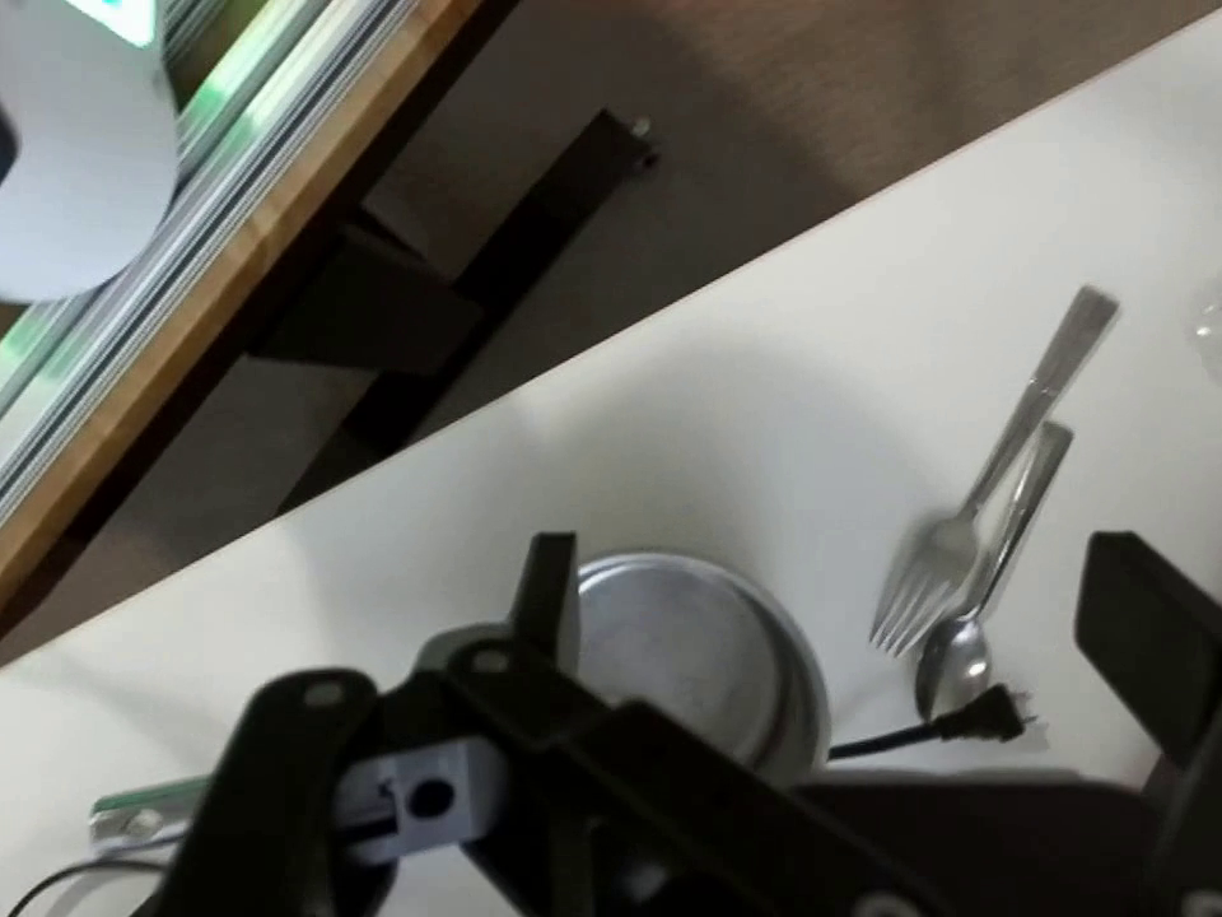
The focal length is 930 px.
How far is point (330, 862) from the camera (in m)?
0.087
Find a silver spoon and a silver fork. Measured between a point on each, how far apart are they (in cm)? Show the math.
Silver spoon: pixel (954, 660), depth ≈ 46.9 cm
Silver fork: pixel (932, 577), depth ≈ 46.2 cm
Difference across the image ≈ 4.4 cm
Depth difference = 46.9 - 46.2 = 0.7 cm
Straight-line distance = sqrt(difference across the image^2 + depth difference^2) = sqrt(4.4^2 + 0.7^2) = 4.5 cm
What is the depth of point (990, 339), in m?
0.461
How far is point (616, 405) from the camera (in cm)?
47.0
